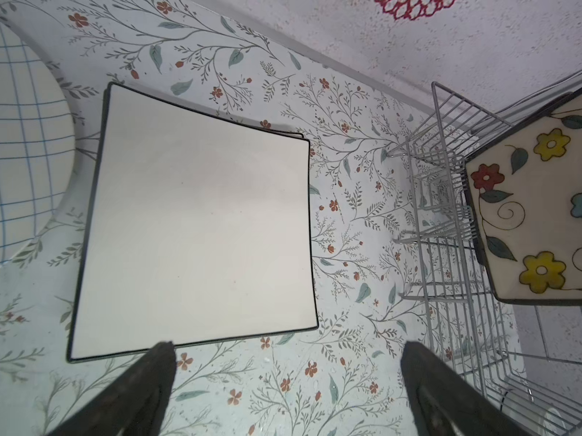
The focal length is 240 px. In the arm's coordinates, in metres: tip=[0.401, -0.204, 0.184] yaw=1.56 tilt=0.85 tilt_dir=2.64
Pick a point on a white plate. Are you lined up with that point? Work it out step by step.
White plate: at (17, 129)
Going straight down, the gripper lands at: (206, 315)
Gap right in the image ~ -0.164 m
Gap up in the image ~ 0.148 m
Image right, in the arm's axes = (cos(yaw), sin(yaw)) = (cos(1.56), sin(1.56)) = (0.011, 1.000)
Image up, in the arm's axes = (-sin(yaw), cos(yaw)) = (-1.000, 0.011)
Move = gap right * image right + gap up * image up = -0.164 * (0.011, 1.000) + 0.148 * (-1.000, 0.011) = (-0.150, -0.162) m
Target = tip + move = (0.401, -0.204) + (-0.150, -0.162) = (0.251, -0.366) m
Length of the move = sqrt((-0.150)**2 + (-0.162)**2) = 0.221 m
Lined up (within 0.02 m)? 0.221 >= 0.02, so no
